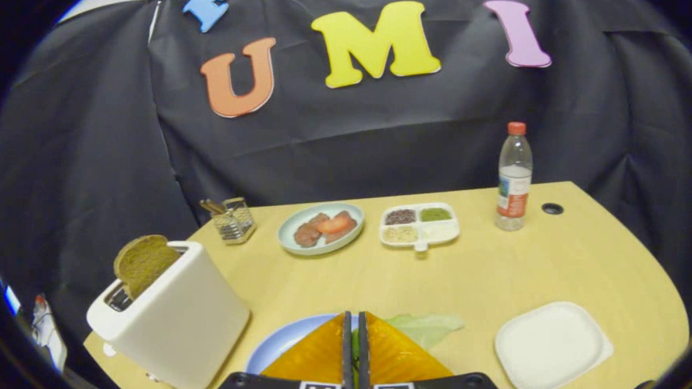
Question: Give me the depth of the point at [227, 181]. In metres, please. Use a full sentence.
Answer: The z-distance from the camera to the point at [227, 181] is 0.933 metres.

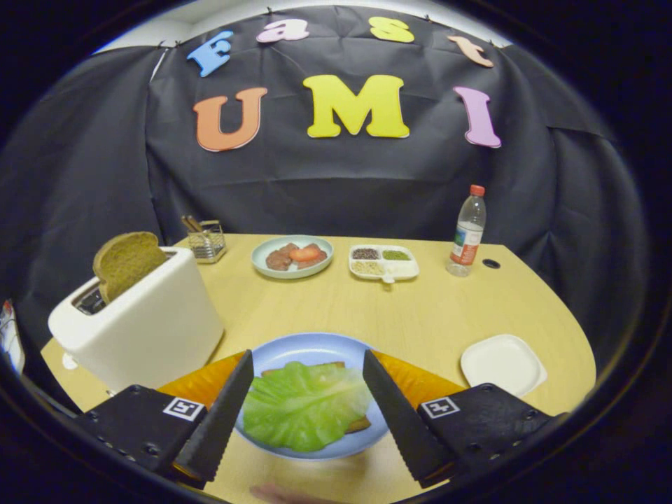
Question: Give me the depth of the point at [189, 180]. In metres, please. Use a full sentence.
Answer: The z-distance from the camera to the point at [189, 180] is 0.748 metres.

